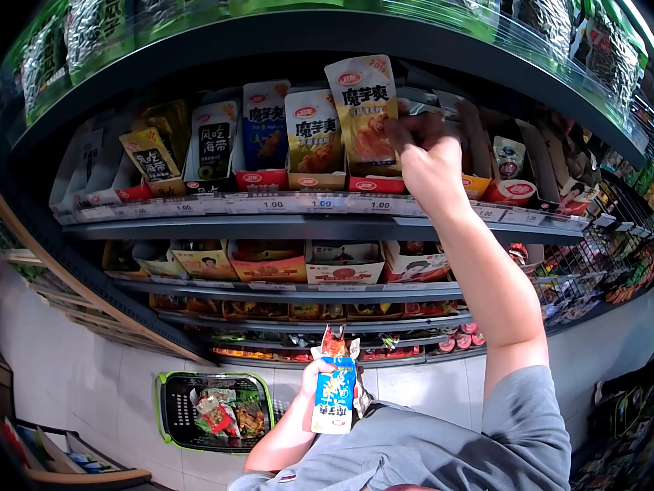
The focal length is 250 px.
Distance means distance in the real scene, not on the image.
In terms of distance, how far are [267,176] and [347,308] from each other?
53.9 cm

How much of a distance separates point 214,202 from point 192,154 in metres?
0.08

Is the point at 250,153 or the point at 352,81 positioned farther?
the point at 250,153

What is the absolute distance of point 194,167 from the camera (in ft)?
1.02

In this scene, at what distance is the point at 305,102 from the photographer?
247mm

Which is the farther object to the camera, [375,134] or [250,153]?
[250,153]

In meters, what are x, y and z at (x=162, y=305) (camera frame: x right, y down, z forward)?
(-0.587, 0.209, 0.736)

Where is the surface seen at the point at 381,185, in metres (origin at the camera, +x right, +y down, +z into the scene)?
(0.067, -0.075, 0.306)

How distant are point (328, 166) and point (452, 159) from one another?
0.544 ft

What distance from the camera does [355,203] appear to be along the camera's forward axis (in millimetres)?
324

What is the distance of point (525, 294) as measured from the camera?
22.2 centimetres

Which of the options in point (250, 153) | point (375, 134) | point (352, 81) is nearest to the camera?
point (352, 81)

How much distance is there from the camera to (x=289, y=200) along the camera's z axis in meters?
0.32

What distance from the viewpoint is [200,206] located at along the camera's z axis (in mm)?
321

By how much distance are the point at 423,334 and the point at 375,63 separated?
104.3 cm

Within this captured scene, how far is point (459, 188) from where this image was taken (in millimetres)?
228

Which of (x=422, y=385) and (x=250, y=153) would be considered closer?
(x=250, y=153)

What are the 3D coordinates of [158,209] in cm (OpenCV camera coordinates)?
(-25.5, -5.6, 31.7)

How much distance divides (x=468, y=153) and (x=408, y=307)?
1.650 ft

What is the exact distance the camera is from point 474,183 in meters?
0.32

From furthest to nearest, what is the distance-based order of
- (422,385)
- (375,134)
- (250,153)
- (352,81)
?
(422,385) > (250,153) > (375,134) > (352,81)

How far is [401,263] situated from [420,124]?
28.7 centimetres

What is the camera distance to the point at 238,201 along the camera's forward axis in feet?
1.05
